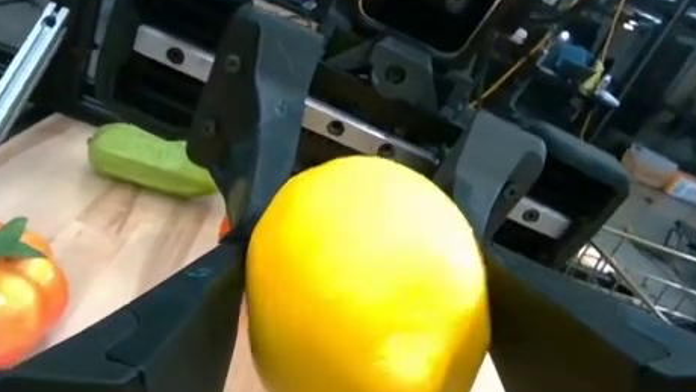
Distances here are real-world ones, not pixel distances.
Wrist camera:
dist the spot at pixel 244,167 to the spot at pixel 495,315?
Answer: Close to 68 millimetres.
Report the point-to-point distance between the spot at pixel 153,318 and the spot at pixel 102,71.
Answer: roughly 123 millimetres
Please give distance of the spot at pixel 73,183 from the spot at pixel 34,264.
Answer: They're about 179 millimetres apart.
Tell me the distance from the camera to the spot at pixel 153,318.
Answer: Depth: 70 millimetres.
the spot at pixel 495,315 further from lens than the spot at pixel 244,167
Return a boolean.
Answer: false
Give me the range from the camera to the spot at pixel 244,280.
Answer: Looks like 103 millimetres.
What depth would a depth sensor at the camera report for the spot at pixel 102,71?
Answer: Estimated at 163 millimetres.
